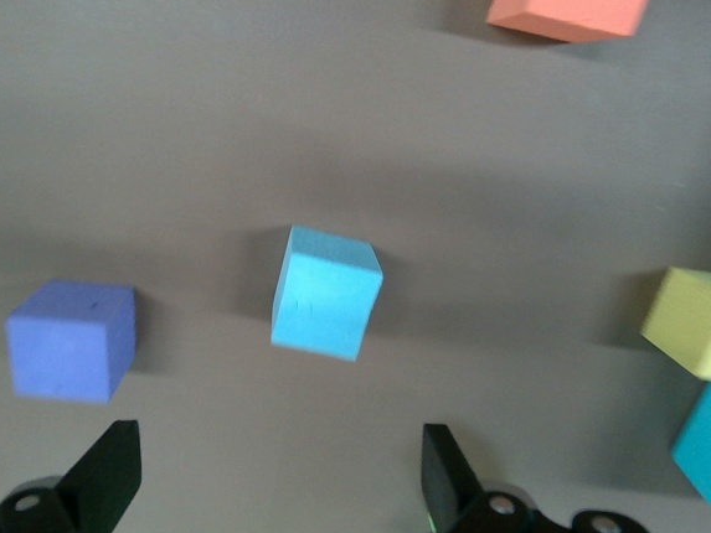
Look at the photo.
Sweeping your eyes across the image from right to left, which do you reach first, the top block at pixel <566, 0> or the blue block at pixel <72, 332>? the top block
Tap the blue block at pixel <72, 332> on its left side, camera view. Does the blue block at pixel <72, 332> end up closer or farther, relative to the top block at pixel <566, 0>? closer
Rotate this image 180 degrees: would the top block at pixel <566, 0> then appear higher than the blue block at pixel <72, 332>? no
